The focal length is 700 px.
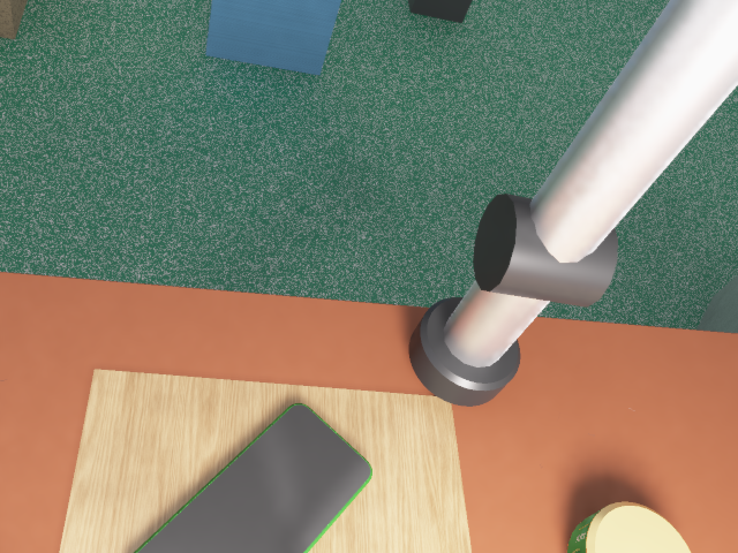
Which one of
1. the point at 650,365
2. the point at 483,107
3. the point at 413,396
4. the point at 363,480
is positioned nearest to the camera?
the point at 363,480

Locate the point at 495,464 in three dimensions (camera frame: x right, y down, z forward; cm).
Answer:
(9.4, 14.0, 52.3)

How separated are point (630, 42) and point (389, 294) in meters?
1.604

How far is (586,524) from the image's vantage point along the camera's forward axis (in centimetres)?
48.9

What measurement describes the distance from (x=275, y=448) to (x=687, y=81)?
32.9 centimetres

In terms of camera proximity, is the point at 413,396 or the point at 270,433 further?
the point at 413,396

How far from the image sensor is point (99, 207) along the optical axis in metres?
1.473

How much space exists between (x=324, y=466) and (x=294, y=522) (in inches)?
1.70

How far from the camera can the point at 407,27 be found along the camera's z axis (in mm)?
2192

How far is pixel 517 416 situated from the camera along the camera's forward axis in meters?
0.554

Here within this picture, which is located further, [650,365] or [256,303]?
[650,365]

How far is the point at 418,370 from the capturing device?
0.539 m

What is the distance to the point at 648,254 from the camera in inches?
74.39

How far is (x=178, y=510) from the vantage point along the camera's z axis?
0.433 metres

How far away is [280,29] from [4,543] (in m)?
1.599

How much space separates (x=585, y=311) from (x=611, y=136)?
140.9cm

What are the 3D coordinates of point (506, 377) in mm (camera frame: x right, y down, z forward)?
(103, 76, 528)

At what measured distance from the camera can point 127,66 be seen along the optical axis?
174.0 cm

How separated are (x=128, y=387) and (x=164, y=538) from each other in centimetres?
10.7

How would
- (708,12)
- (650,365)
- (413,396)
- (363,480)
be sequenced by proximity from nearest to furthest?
(708,12) → (363,480) → (413,396) → (650,365)

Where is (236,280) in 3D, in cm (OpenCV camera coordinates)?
(-27.5, 0.8, 146.5)

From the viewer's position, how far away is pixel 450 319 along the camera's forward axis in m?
0.526
